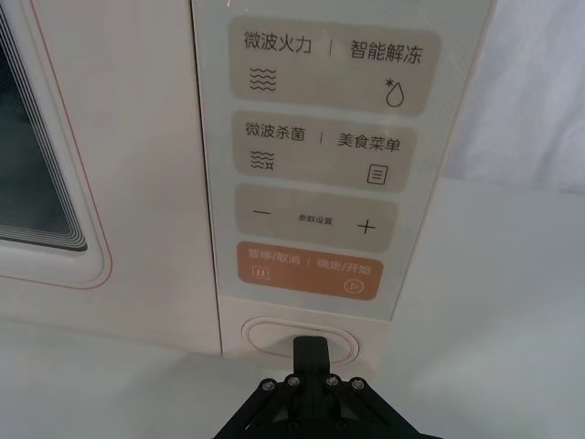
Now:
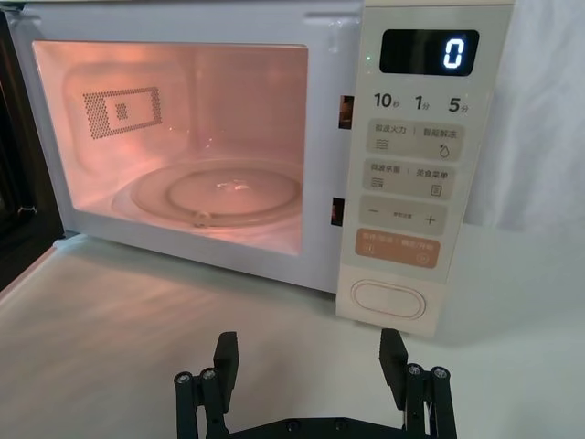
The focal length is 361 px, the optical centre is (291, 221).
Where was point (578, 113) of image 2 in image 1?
[533, 31]
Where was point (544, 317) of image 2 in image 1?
[505, 310]
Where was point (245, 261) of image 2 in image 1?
hidden
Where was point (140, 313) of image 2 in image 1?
out of view
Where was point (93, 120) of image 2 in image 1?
out of view
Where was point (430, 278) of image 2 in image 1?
[367, 314]
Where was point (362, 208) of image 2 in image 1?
[240, 209]
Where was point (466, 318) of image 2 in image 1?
[412, 327]
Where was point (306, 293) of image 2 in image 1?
hidden
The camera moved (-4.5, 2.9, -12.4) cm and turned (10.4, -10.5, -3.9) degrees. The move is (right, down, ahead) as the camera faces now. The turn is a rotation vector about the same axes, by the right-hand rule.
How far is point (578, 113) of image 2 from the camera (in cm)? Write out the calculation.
Same point in image 1: (533, 31)
Lens distortion: small
With the camera's turn undone = (533, 31) rotated by (-10.4, 10.5, 3.9) degrees = (630, 106)
Parallax in x = 630 - 578 = 52 px
Pixels from centre = 630 - 291 = 339 px
Depth = (focal length · move right - pixels from centre · move ahead) / parallax = (361 · (-4.5) - 339 · (-12.4)) / 52 = (-1624.5 - (-4203.6)) / 52 = 2579.1 / 52 = 49.6 cm
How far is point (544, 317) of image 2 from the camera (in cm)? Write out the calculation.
Same point in image 1: (505, 310)
Lens distortion: small
With the camera's turn undone = (505, 310) rotated by (-10.4, 10.5, 3.9) degrees = (618, 424)
Parallax in y = 424 - 317 = 107 px
Pixels from centre = 424 - 221 = 203 px
Depth = (focal length · move down - pixels from centre · move ahead) / parallax = (361 · 2.9 - 203 · (-12.4)) / 107 = (1046.9 - (-2517.2)) / 107 = 3564.1 / 107 = 33.3 cm
